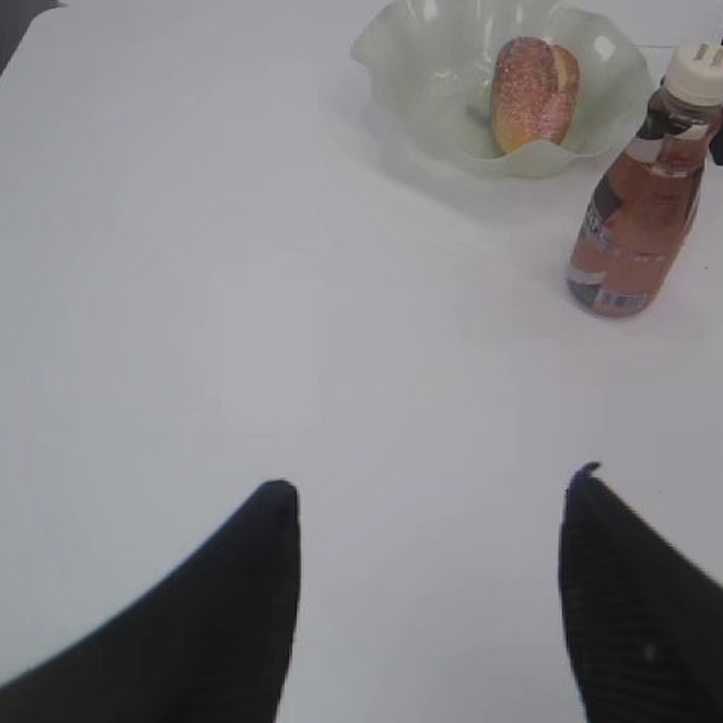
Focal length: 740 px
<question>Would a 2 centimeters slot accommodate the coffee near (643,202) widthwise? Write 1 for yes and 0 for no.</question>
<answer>0</answer>
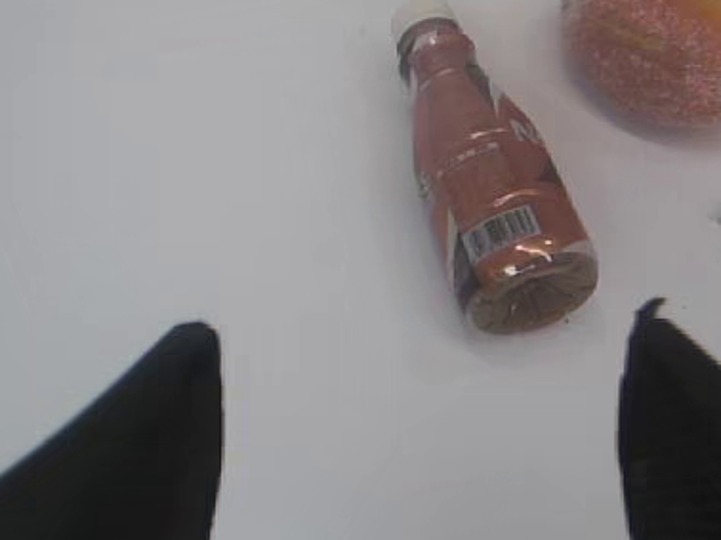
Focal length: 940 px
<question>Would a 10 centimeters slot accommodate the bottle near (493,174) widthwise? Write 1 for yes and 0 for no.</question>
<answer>1</answer>
